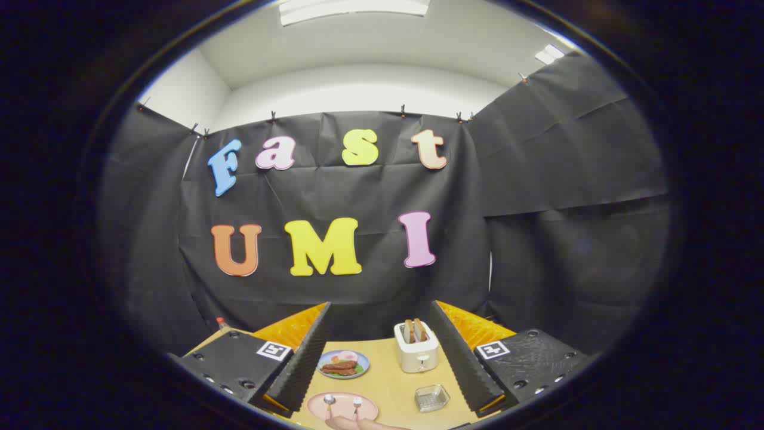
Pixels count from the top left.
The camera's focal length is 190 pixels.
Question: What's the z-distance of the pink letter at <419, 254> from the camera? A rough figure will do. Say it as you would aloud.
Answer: Ninety-two centimetres.

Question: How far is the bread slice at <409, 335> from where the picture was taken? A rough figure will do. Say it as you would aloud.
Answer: Fifty-three centimetres.

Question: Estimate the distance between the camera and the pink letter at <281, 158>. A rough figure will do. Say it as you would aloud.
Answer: Eighty-six centimetres.

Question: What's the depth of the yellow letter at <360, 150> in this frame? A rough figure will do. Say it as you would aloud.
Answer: Ninety-six centimetres.

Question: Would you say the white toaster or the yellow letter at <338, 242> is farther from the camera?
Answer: The yellow letter.

